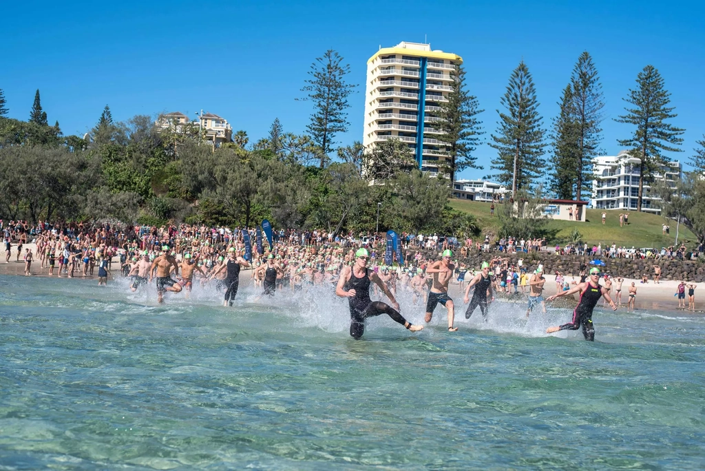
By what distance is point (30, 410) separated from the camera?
7.00 meters

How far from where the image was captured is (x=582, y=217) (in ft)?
198

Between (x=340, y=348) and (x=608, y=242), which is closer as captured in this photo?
(x=340, y=348)

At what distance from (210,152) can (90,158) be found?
1024 centimetres

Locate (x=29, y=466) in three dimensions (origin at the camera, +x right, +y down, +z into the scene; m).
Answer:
(-2.60, 1.86, 5.51)

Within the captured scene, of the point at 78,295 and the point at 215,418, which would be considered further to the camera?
the point at 78,295

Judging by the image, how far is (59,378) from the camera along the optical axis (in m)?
8.46

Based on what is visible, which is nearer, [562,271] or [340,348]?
[340,348]

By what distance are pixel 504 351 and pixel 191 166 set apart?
52751mm

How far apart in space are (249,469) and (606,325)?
15.2 metres

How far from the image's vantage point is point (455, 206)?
205 ft

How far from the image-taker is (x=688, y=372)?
418 inches

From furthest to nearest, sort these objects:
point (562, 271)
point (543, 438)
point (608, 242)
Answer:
point (608, 242)
point (562, 271)
point (543, 438)

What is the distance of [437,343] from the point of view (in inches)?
482

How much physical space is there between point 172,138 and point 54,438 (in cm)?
7337

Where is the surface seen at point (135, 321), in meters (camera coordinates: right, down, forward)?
(-4.33, 1.72, 13.60)

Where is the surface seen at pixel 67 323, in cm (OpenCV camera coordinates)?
(-539, 166, 1291)

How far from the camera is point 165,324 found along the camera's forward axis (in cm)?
1349

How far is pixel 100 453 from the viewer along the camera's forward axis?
592 centimetres

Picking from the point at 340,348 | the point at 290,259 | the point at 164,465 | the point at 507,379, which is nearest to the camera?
the point at 164,465

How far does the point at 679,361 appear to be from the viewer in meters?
11.7

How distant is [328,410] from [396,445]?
1.32 m

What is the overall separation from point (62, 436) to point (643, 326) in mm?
17109
